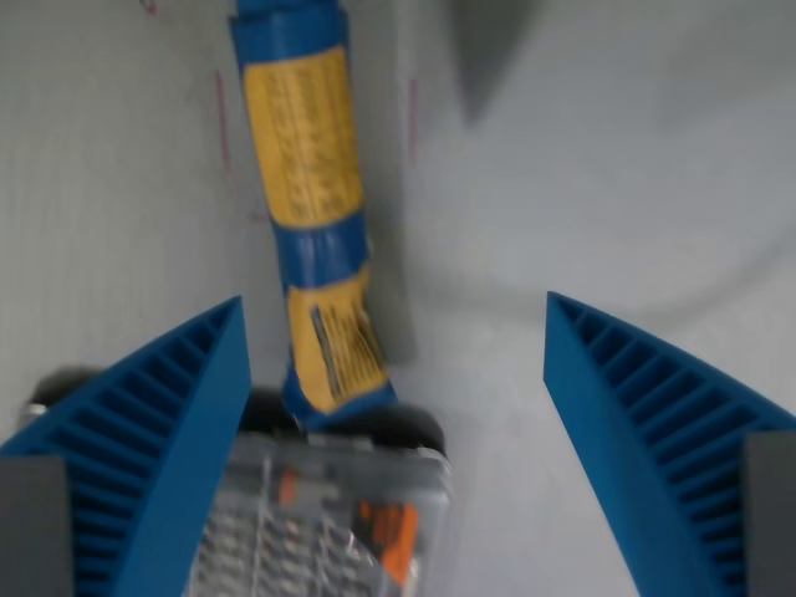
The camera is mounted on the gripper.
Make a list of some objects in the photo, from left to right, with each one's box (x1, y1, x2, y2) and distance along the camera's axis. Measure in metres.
clear plastic case: [187, 434, 450, 597]; 0.300 m
blue and yellow tube: [231, 0, 397, 429]; 0.216 m

